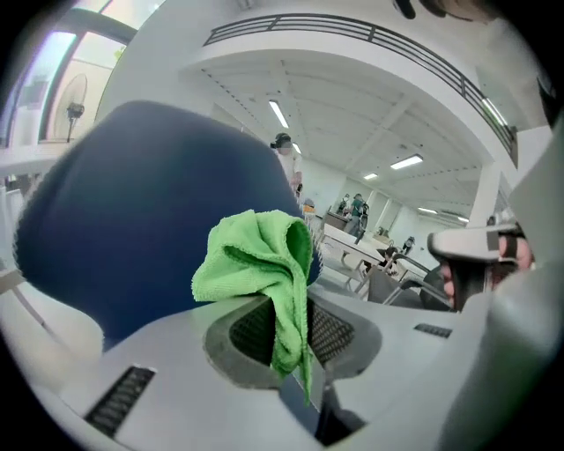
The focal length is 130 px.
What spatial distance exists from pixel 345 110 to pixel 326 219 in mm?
3012

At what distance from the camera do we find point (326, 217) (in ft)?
13.62

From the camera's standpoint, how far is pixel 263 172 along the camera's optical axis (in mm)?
195

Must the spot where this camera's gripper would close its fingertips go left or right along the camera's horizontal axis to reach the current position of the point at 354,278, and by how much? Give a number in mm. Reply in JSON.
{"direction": "right", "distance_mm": 787}

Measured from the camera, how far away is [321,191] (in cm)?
582.5

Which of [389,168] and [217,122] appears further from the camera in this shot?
[389,168]

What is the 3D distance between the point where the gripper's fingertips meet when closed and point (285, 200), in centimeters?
14.3

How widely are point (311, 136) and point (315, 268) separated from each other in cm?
482.9

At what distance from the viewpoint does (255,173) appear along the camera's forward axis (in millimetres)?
185

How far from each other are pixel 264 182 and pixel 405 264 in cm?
216.9

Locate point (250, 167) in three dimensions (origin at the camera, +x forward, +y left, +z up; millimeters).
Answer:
(180, 49, 83)

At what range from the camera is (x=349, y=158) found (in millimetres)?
4390

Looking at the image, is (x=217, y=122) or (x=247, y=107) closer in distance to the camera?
(x=217, y=122)

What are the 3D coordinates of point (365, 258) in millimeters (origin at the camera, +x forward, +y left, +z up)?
(1232, -829, -346)

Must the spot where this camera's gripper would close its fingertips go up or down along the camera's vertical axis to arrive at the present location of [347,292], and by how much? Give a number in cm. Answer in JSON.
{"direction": "down", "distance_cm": 72.2}

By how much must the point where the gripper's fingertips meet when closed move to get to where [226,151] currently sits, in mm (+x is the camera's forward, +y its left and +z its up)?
(47, 86, 151)

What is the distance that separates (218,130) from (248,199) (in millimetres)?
106

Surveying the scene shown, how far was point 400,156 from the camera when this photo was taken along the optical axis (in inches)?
99.34

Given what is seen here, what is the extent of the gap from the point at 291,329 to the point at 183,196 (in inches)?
6.22

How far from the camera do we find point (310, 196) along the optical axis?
6031 mm

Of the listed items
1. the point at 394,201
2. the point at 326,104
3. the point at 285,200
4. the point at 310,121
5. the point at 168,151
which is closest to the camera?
the point at 168,151

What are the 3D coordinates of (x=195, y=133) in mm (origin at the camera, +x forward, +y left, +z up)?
(129, 112, 115)

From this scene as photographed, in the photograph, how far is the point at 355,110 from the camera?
6.154 feet

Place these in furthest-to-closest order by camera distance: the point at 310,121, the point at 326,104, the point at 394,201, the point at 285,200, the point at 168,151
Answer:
the point at 394,201 > the point at 310,121 > the point at 326,104 > the point at 285,200 > the point at 168,151

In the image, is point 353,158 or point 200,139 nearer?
point 200,139

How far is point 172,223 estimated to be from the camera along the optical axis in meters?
0.12

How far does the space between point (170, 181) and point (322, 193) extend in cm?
615.9
